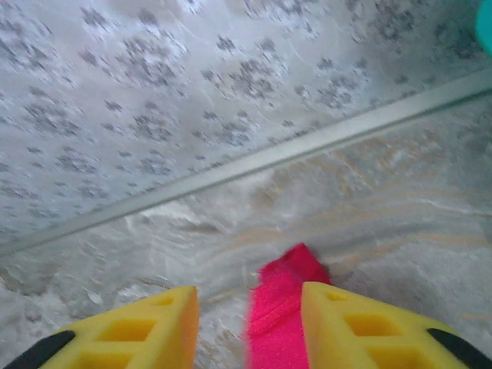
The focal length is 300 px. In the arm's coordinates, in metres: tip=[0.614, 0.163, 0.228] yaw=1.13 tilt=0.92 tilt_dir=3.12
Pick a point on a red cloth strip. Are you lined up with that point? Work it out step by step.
Red cloth strip: at (280, 308)
Going straight down, the gripper lands at: (359, 298)
Error right in the picture ≈ -0.068 m
Error up in the picture ≈ -0.008 m
Picture right, in the arm's axes = (cos(yaw), sin(yaw)) = (cos(1.13), sin(1.13)) = (0.427, 0.904)
Picture up, in the arm's axes = (-sin(yaw), cos(yaw)) = (-0.904, 0.427)
Move = error right × picture right + error up × picture up = -0.068 × (0.427, 0.904) + (-0.008) × (-0.904, 0.427) = (-0.022, -0.065) m
New position = tip + move = (0.614, 0.163) + (-0.022, -0.065) = (0.592, 0.098) m
Length of the move = √((-0.022)² + (-0.065)²) = 0.069 m
Lined up (within 0.02 m)? 0.069 ≥ 0.02, so no
